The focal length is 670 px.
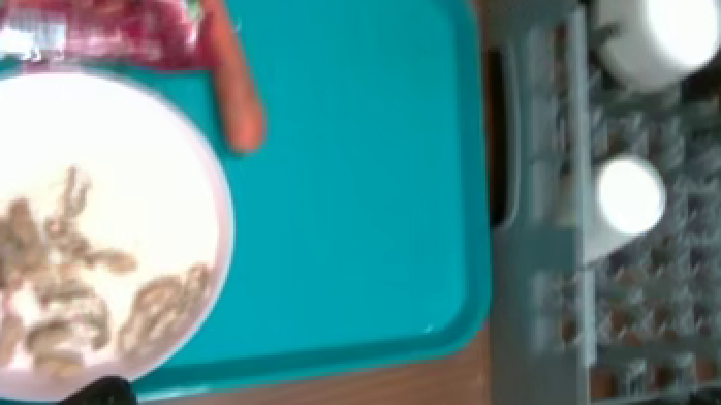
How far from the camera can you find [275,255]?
473 millimetres

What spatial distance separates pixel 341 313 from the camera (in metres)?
0.49

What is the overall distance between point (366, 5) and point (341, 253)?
0.630ft

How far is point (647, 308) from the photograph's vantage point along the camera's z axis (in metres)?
0.61

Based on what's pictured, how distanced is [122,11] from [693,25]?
0.45 meters

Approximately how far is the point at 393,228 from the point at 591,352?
0.17 metres

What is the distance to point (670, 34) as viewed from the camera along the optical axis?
53.2 centimetres

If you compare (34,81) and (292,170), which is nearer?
(34,81)

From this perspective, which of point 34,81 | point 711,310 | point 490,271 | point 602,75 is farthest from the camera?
point 711,310

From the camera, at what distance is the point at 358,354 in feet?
1.61

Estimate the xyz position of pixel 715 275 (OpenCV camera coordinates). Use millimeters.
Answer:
(359, 74, 652)

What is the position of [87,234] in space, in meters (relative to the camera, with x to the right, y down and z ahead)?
(-0.160, 0.018, 0.410)

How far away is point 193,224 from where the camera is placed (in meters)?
0.44

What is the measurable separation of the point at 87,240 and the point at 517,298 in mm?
311

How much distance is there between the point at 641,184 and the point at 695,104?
0.662 ft

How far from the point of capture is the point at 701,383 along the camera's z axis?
624 millimetres

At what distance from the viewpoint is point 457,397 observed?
53.1cm

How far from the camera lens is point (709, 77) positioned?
1.992 feet

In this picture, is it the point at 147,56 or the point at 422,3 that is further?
the point at 422,3

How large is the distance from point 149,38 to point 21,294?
16.9cm

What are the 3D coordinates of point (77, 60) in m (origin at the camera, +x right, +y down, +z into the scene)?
(-0.172, -0.087, 0.421)

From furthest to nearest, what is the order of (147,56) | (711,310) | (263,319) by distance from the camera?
(711,310) → (263,319) → (147,56)

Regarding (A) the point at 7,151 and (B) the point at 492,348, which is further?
(B) the point at 492,348
